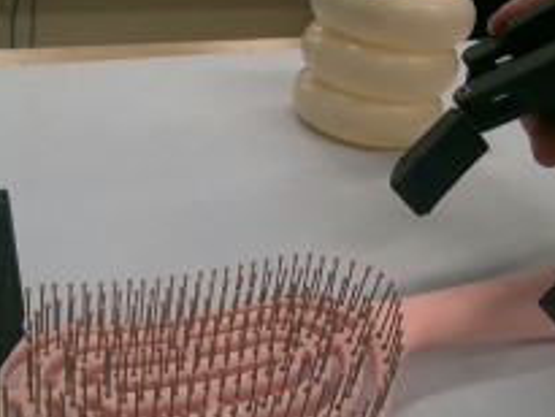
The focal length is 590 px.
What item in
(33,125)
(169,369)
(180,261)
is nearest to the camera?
(169,369)

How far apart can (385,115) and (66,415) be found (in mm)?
277

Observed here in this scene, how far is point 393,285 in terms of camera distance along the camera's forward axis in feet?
0.829

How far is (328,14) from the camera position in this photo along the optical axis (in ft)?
1.162

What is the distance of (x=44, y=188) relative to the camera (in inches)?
10.97

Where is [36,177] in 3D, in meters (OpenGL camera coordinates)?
(-0.120, 0.015, -0.286)

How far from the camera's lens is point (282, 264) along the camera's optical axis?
25.8 centimetres

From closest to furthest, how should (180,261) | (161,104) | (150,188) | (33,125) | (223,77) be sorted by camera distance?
(180,261) < (150,188) < (33,125) < (161,104) < (223,77)

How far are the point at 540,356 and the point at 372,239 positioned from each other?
8.9 cm

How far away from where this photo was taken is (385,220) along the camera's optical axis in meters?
0.308

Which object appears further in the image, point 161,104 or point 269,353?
point 161,104

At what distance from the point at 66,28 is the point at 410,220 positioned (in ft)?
4.910

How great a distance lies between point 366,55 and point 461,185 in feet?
0.318

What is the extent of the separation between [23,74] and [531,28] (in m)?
0.328

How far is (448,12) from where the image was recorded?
34.6 cm

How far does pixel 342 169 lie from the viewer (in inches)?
13.92

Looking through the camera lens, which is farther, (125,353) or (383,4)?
(383,4)

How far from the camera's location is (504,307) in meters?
0.218

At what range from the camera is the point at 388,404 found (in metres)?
0.186

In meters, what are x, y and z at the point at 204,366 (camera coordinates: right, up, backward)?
(-0.021, -0.046, -0.170)

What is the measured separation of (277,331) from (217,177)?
146 mm

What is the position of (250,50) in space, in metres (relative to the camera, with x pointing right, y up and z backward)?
(-0.029, 0.164, -0.605)
